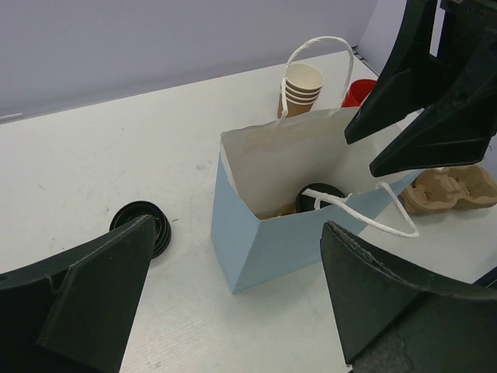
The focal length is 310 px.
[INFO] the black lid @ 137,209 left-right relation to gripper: left
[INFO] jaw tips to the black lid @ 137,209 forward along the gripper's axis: 0.204 m
